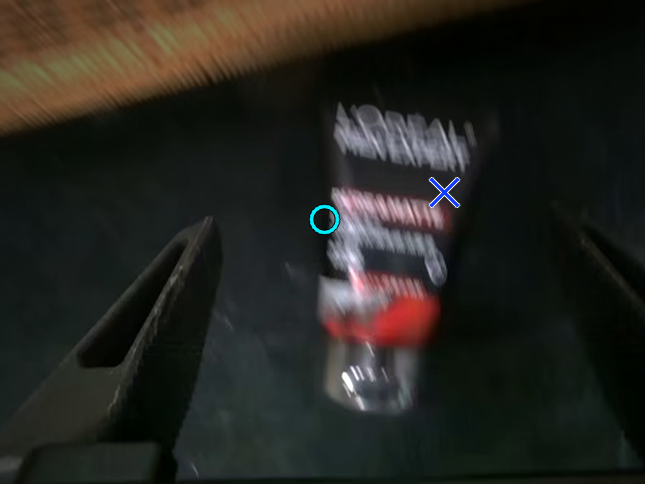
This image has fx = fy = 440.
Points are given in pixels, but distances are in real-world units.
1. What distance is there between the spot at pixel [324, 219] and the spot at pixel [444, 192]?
Estimated: 5.5 centimeters.
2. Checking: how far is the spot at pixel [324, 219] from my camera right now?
It's roughly 20.0 centimeters from the lens.
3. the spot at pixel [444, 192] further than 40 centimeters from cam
no
